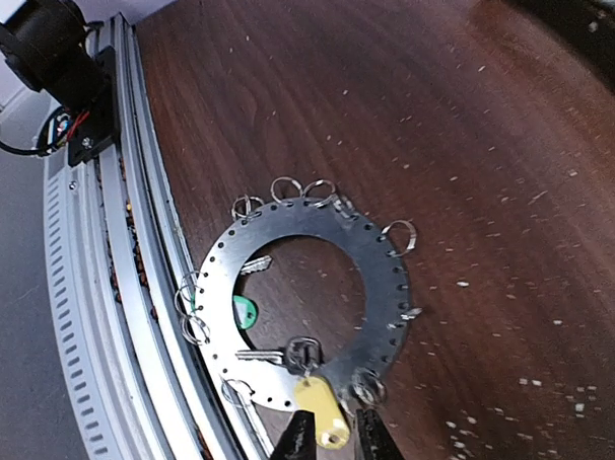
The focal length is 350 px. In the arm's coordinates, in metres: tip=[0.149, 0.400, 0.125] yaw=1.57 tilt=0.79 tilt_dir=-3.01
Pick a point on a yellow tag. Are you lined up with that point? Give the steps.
Yellow tag: at (315, 395)
Where the gripper would land if it went straight down: (357, 396)
Error right in the picture: about -0.025 m
Error up in the picture: about 0.001 m
Picture right, in the arm's axes = (cos(yaw), sin(yaw)) = (cos(1.57), sin(1.57)) = (0.001, 1.000)
Picture up, in the arm's axes = (-sin(yaw), cos(yaw)) = (-1.000, 0.001)
Move = error right * picture right + error up * picture up = -0.025 * (0.001, 1.000) + 0.001 * (-1.000, 0.001) = (-0.001, -0.025) m
Goal = tip + move = (0.149, 0.400) + (-0.001, -0.025) = (0.148, 0.375) m
Distance to move = sqrt((-0.001)^2 + (-0.025)^2) = 0.025 m
Lined up (within 0.02 m)? 0.025 >= 0.02, so no
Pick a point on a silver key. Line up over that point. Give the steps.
Silver key: at (260, 263)
Where the gripper would land if it went straight down: (357, 396)
Error right in the picture: about -0.062 m
Error up in the picture: about 0.086 m
Picture right, in the arm's axes = (cos(yaw), sin(yaw)) = (cos(1.57), sin(1.57)) = (0.001, 1.000)
Picture up, in the arm's axes = (-sin(yaw), cos(yaw)) = (-1.000, 0.001)
Move = error right * picture right + error up * picture up = -0.062 * (0.001, 1.000) + 0.086 * (-1.000, 0.001) = (-0.086, -0.062) m
Goal = tip + move = (0.149, 0.400) + (-0.086, -0.062) = (0.063, 0.338) m
Distance to move = sqrt((-0.086)^2 + (-0.062)^2) = 0.106 m
Already lined up (within 0.02 m)? 0.106 >= 0.02, so no
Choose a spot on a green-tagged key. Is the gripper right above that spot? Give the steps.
Green-tagged key: at (245, 306)
Where the gripper would land if it went straight down: (357, 396)
Error right in the picture: about -0.071 m
Error up in the picture: about 0.057 m
Picture right, in the arm's axes = (cos(yaw), sin(yaw)) = (cos(1.57), sin(1.57)) = (0.001, 1.000)
Picture up, in the arm's axes = (-sin(yaw), cos(yaw)) = (-1.000, 0.001)
Move = error right * picture right + error up * picture up = -0.071 * (0.001, 1.000) + 0.057 * (-1.000, 0.001) = (-0.057, -0.071) m
Goal = tip + move = (0.149, 0.400) + (-0.057, -0.071) = (0.092, 0.329) m
Distance to move = sqrt((-0.057)^2 + (-0.071)^2) = 0.091 m
Lined up (within 0.02 m)? 0.091 >= 0.02, so no
